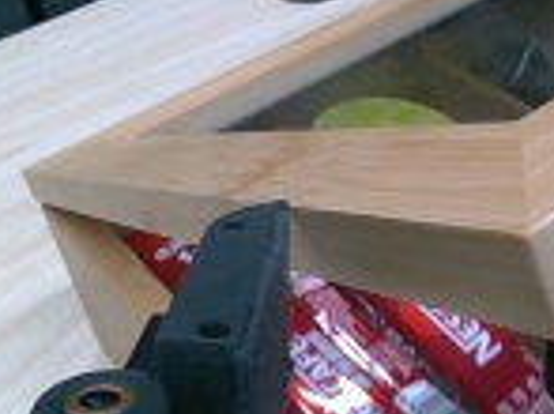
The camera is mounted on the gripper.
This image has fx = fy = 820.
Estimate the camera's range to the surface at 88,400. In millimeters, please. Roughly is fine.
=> approx. 71 millimeters
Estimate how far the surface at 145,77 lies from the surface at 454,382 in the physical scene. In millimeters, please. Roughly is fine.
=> approx. 304 millimeters
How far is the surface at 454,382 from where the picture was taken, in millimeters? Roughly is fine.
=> approx. 210 millimeters
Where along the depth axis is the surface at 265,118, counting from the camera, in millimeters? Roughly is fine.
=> approx. 277 millimeters
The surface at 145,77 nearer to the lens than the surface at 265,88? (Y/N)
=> N
